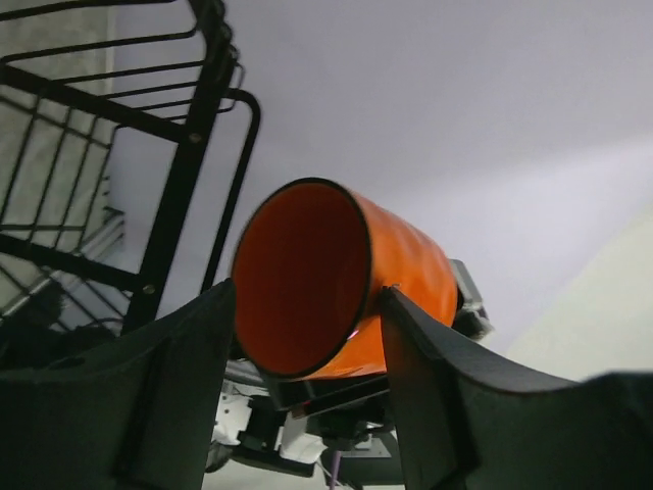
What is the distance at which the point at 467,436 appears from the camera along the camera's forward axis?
62 mm

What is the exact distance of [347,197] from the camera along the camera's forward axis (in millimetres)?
162

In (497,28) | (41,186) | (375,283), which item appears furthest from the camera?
(497,28)

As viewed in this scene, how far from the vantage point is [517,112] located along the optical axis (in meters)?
0.609

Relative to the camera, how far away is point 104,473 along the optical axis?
68mm

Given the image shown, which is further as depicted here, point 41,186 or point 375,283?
point 41,186

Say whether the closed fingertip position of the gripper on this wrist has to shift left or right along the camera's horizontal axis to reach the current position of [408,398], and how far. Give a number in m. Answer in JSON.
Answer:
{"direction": "right", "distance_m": 0.028}

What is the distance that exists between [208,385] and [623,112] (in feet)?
2.415

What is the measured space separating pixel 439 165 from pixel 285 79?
283 millimetres

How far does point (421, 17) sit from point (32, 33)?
0.462 meters

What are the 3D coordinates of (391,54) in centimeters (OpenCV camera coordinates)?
(9.5, -27.8, 57.2)

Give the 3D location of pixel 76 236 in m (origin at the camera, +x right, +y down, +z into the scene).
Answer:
(-0.370, -0.017, 0.588)

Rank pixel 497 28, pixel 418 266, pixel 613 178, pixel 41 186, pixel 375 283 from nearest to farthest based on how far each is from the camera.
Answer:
pixel 375 283 → pixel 418 266 → pixel 41 186 → pixel 497 28 → pixel 613 178

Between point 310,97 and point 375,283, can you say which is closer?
point 375,283

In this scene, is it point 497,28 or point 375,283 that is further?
point 497,28

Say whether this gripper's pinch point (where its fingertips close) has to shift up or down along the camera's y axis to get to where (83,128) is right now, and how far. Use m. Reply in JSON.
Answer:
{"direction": "up", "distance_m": 0.175}

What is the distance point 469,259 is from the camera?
77.2 cm

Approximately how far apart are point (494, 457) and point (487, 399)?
10 mm

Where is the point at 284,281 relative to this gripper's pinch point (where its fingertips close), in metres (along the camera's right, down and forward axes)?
(-0.015, -0.001, 0.055)

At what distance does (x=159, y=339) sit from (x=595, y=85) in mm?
707

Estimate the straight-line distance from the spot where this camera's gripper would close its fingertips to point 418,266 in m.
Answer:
0.055

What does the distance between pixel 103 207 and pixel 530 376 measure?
70.8cm

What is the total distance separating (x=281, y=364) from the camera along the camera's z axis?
17.4 centimetres

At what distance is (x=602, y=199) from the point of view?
2.281 ft

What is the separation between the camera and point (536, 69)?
1.879ft

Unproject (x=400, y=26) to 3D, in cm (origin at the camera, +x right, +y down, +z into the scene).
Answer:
(10.5, -30.9, 55.2)

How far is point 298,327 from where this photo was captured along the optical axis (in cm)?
20.3
